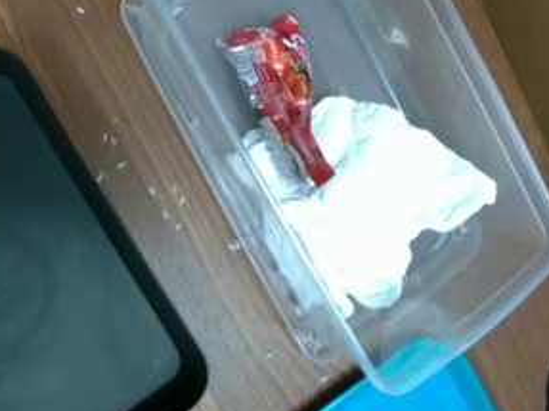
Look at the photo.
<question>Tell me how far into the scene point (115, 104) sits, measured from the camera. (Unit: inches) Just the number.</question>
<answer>17.4</answer>
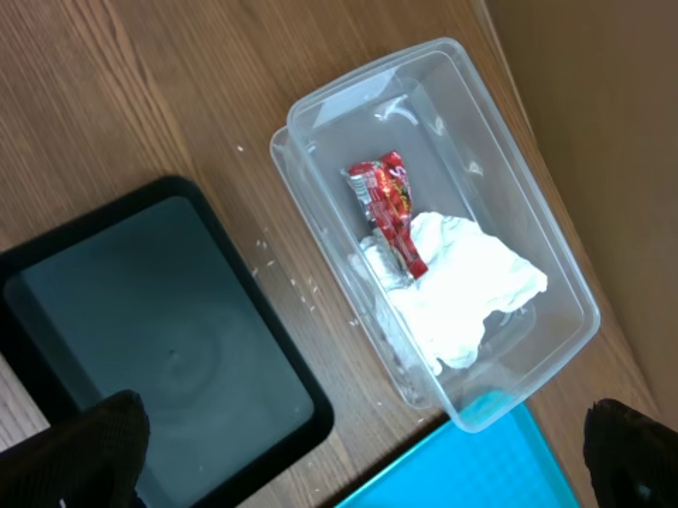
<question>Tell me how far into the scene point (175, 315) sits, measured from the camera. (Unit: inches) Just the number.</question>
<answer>16.7</answer>
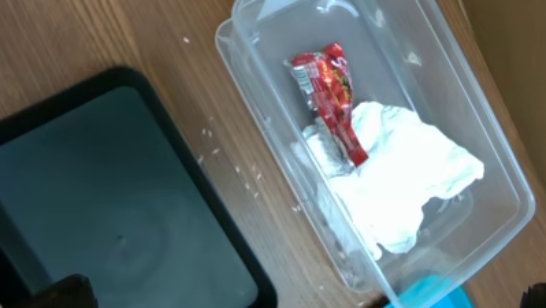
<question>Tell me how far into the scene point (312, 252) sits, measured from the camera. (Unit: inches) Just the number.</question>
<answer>18.7</answer>
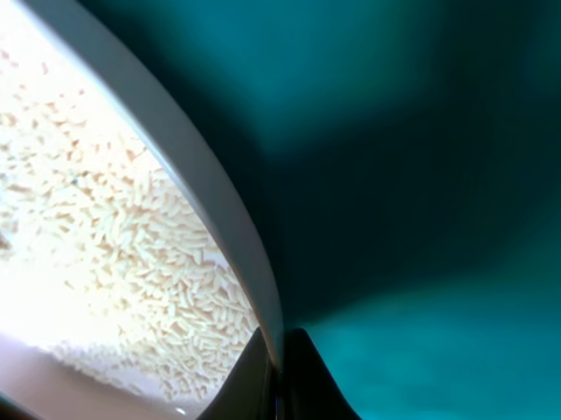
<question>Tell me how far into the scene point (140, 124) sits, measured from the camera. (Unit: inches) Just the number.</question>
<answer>2.5</answer>
